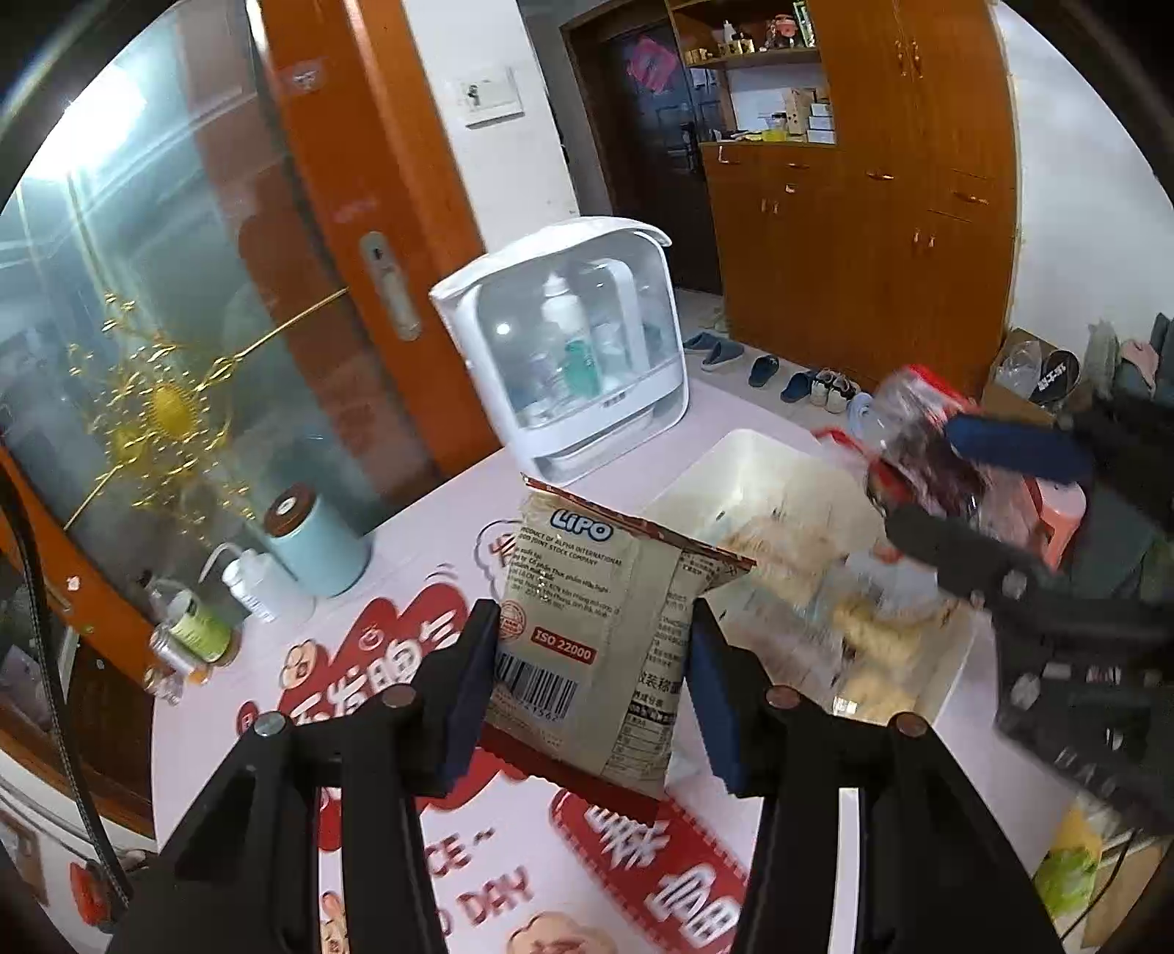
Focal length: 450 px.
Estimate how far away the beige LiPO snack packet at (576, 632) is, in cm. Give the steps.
Actual size ≈ 4.8 cm
Edge pixels: (500, 603), (680, 672)
Size in pixels = √((680 - 500)² + (672 - 603)²) = 193 px
Distance from the camera = focal length × actual size / size in pixels = 450 × 4.8 / 193 = 11.2 cm
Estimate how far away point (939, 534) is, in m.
0.09
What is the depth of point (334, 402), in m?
0.56
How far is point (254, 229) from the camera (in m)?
0.37
